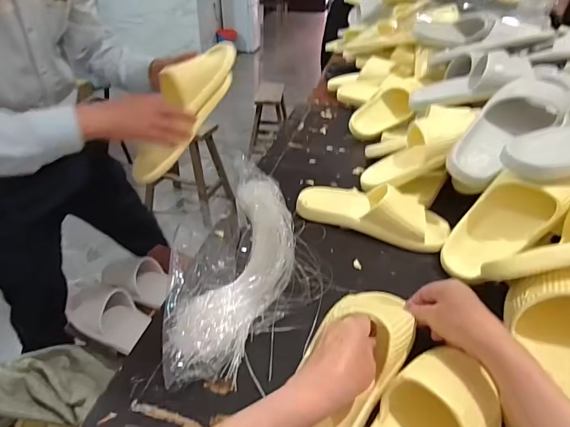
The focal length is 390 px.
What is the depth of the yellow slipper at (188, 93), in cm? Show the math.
Edges: (232, 43), (133, 179)
True size across the line of sight: about 30.8 cm
Apparent size = sqrt((232 - 133)^2 + (179 - 43)^2) = 168 px
Distance = focal length * true size / apparent size = 390 * 30.8 / 168 = 71.5 cm
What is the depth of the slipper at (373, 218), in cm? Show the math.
Edges: (301, 190), (449, 234)
True size across the line of sight: about 26.2 cm
Apparent size = sqrt((449 - 301)^2 + (234 - 190)^2) = 154 px
Distance = focal length * true size / apparent size = 390 * 26.2 / 154 = 66.4 cm
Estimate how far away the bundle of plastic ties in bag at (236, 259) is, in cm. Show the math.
Edges: (282, 193), (165, 387)
True size across the line of sight: about 31.6 cm
Apparent size = sqrt((282 - 165)^2 + (387 - 193)^2) = 227 px
Distance = focal length * true size / apparent size = 390 * 31.6 / 227 = 54.3 cm
